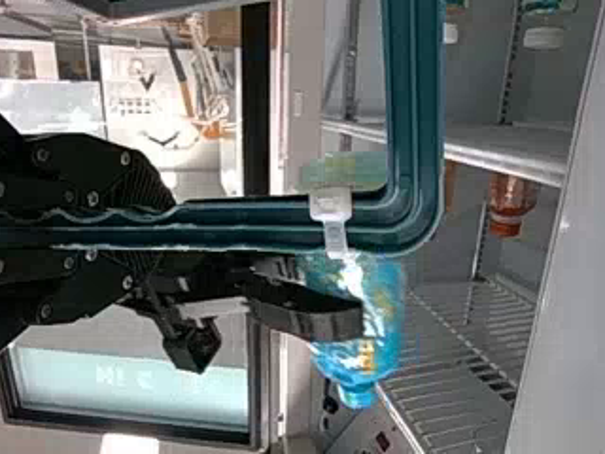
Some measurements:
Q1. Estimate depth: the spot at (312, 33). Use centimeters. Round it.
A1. 56 cm

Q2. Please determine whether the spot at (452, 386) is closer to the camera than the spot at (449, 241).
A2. yes

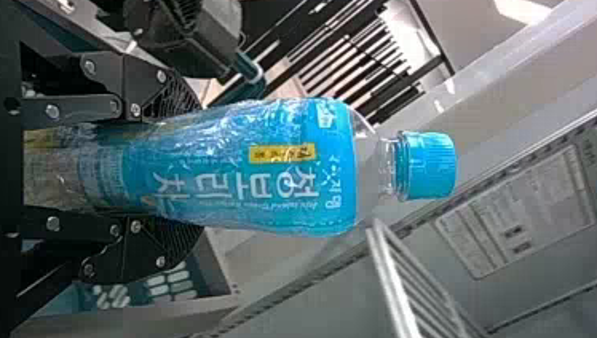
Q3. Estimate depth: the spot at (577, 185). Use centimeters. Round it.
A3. 33 cm

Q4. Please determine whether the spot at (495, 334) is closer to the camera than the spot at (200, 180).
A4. no

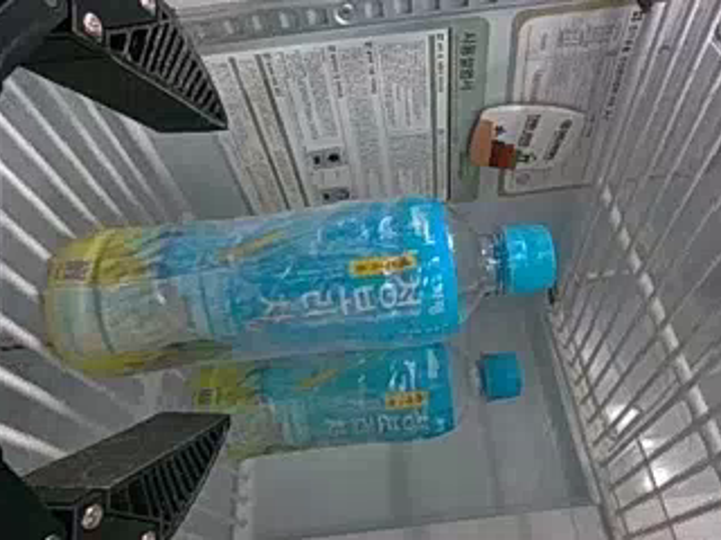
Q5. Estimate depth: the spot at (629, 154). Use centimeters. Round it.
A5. 26 cm

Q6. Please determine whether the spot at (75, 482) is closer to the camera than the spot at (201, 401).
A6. yes

